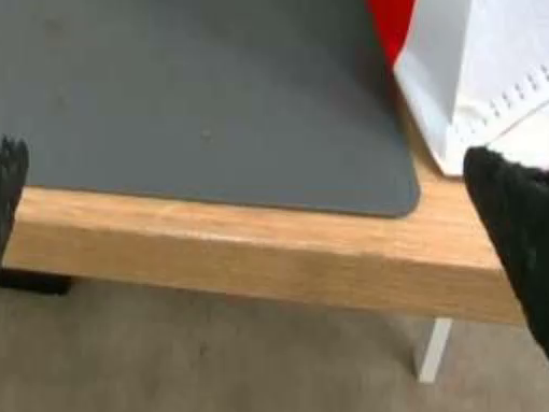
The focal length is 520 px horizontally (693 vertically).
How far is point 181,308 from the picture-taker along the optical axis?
1238mm

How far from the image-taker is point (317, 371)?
3.872ft

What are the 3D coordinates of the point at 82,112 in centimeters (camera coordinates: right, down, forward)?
(-10.5, -3.8, 27.3)

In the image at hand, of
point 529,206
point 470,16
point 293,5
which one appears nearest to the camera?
point 529,206

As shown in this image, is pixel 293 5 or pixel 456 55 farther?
pixel 293 5

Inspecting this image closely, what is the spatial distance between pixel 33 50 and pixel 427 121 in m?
0.233

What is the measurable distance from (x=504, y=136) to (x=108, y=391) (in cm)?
101.5

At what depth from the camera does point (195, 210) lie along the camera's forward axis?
24.1 cm

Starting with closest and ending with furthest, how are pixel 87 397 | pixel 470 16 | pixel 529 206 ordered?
pixel 529 206 < pixel 470 16 < pixel 87 397

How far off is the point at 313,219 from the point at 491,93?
88mm

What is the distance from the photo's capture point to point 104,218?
0.235 meters

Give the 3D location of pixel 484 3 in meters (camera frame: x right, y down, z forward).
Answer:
(0.085, -0.062, 0.224)

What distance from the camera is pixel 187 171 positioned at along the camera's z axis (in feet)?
0.831

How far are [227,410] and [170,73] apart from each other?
0.885m

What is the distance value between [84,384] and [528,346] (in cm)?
98.6

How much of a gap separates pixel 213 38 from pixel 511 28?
17.3 cm

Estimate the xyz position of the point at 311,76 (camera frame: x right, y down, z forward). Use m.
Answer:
(0.021, -0.057, 0.311)

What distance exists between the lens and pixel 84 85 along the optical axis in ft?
0.947

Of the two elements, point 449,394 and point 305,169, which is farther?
point 449,394

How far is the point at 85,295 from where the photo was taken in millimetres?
1230

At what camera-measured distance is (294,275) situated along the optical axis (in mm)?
243

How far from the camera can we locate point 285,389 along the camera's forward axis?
3.751 ft

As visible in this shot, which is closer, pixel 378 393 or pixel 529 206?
pixel 529 206
